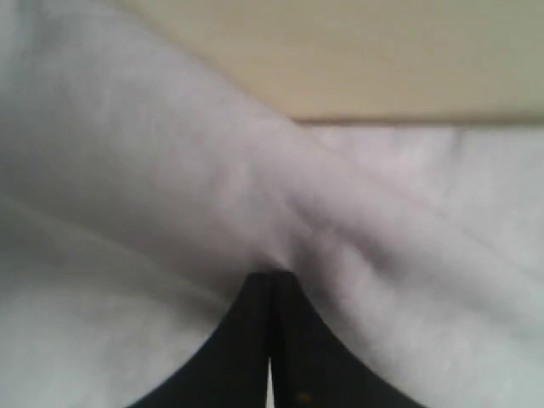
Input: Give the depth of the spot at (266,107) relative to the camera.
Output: 103 millimeters
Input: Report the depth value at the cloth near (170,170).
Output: 109 millimeters
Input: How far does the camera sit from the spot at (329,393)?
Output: 64 millimeters
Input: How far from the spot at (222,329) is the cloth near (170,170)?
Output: 44 millimeters
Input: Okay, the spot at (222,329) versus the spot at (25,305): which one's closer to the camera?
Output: the spot at (222,329)
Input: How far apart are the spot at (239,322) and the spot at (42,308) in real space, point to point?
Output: 70 millimeters
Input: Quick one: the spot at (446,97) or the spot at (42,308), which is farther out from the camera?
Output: the spot at (42,308)
